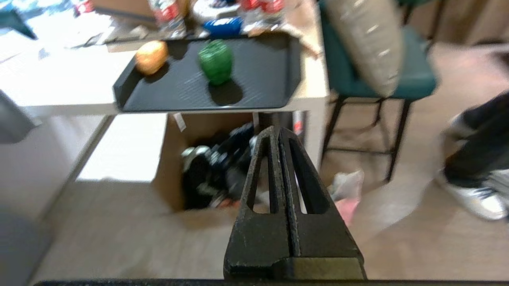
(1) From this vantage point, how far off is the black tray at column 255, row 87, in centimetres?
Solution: 55.5
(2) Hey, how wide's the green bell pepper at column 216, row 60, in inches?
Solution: 2.8
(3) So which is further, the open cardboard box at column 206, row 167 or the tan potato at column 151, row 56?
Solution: open cardboard box
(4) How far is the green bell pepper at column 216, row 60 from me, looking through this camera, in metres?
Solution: 0.526
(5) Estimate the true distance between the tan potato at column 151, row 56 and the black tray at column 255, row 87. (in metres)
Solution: 0.272
